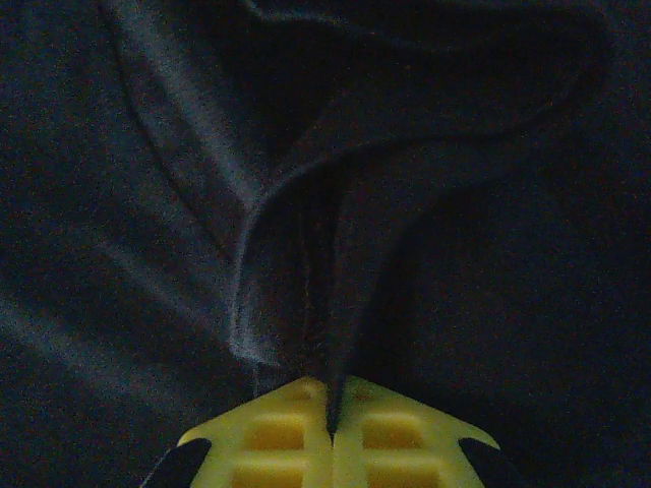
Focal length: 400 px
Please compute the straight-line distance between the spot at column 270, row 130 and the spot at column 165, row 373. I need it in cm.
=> About 7.4 cm.
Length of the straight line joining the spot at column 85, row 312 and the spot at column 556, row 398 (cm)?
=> Approximately 12.9 cm.
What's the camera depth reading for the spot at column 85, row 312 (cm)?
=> It's about 11.3 cm away.
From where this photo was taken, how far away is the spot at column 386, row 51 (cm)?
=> Close to 11.8 cm.
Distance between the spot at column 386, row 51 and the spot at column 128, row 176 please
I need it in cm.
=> Just about 8.7 cm.
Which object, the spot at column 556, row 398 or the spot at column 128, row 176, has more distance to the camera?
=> The farther one is the spot at column 128, row 176.
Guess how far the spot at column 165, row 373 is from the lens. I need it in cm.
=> Close to 10.8 cm.
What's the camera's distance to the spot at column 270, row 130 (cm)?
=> 11.4 cm, roughly.
